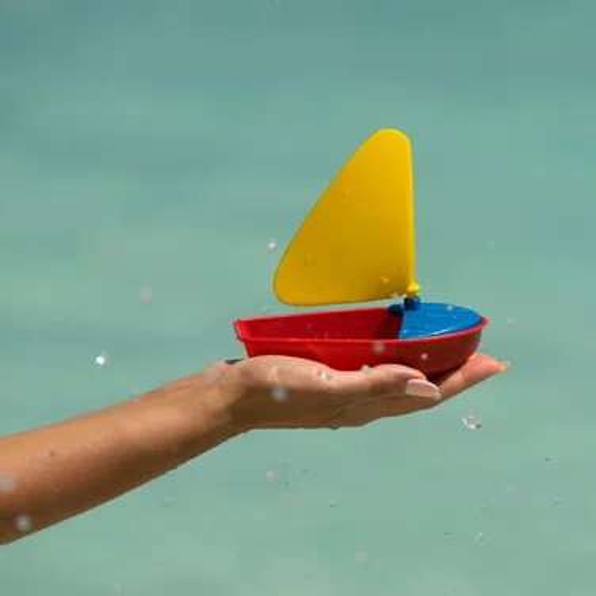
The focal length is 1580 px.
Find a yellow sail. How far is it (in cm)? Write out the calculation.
Pixel: (357, 232)
Opposite edges: (314, 305), (408, 140)
Size in pixels = √((408 − 314)² + (305 − 140)²) = 190 px
True size ≈ 11.7 cm
Depth = focal length × true size / size in pixels = 1580 × 11.7 / 190 = 97.3 cm
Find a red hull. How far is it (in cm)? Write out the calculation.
Pixel: (354, 341)
Opposite edges: (236, 332), (474, 351)
Size in pixels = √((474 − 236)² + (351 − 332)²) = 239 px
True size ≈ 13.9 cm
Depth = focal length × true size / size in pixels = 1580 × 13.9 / 239 = 91.9 cm
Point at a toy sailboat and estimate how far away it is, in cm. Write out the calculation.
Pixel: (362, 273)
Opposite edges: (359, 368), (374, 133)
Size in pixels = √((374 − 359)² + (368 − 133)²) = 235 px
True size ≈ 14.5 cm
Depth = focal length × true size / size in pixels = 1580 × 14.5 / 235 = 97.5 cm
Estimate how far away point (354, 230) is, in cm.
97.3
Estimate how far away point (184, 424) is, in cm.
86.1
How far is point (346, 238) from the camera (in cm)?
97.3
